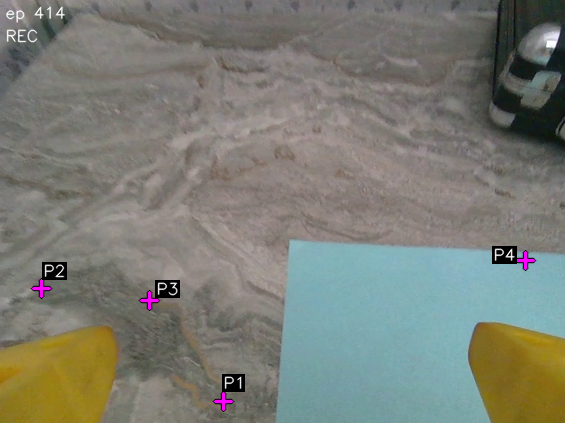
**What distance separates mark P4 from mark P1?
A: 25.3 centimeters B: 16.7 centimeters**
B

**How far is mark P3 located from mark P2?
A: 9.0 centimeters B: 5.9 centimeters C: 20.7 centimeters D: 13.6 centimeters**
B

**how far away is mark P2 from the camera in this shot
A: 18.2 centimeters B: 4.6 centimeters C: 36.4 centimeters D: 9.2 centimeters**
A

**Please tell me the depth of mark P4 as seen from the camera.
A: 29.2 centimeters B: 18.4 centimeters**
B

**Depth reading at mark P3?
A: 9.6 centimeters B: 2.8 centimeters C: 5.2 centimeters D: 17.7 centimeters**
D

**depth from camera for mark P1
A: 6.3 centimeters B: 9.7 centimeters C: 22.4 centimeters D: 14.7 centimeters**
D

